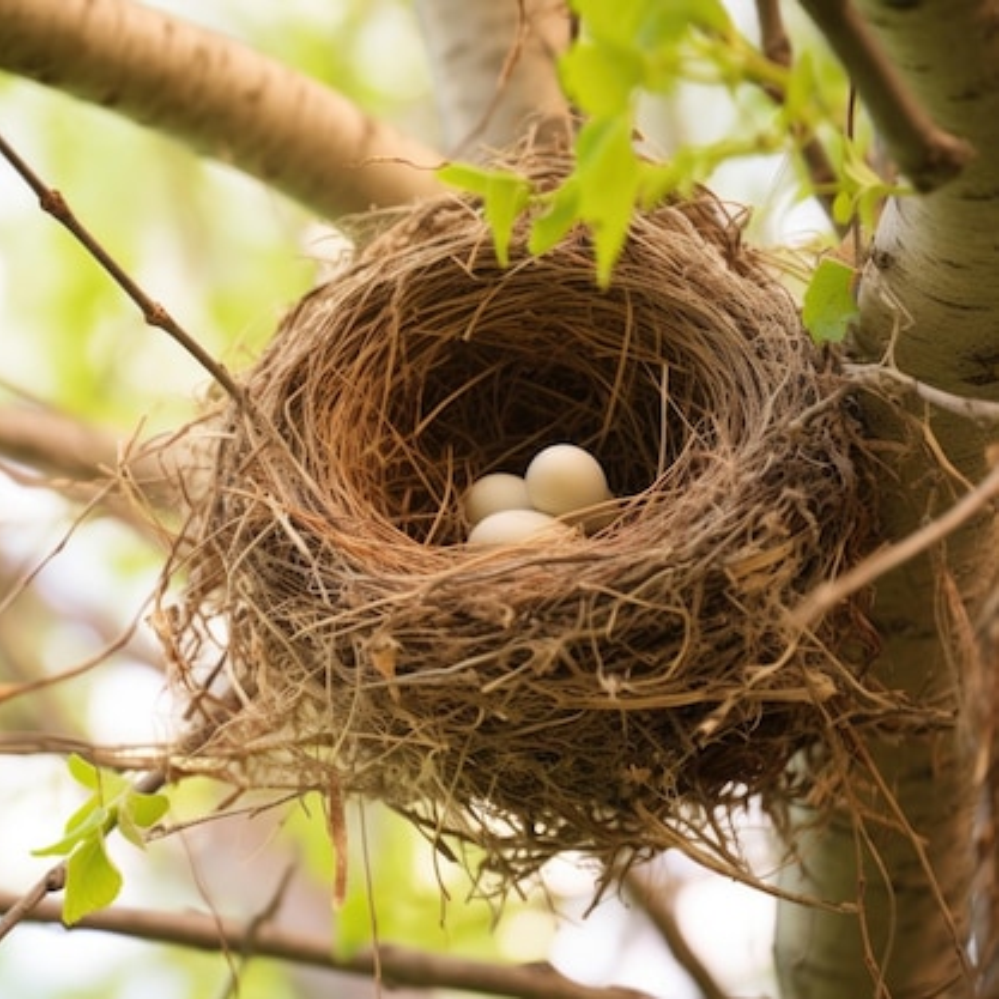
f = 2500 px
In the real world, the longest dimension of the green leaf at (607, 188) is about 0.025 meters.
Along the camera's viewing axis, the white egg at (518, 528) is 0.553 meters out.
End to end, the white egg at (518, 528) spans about 0.023 meters.
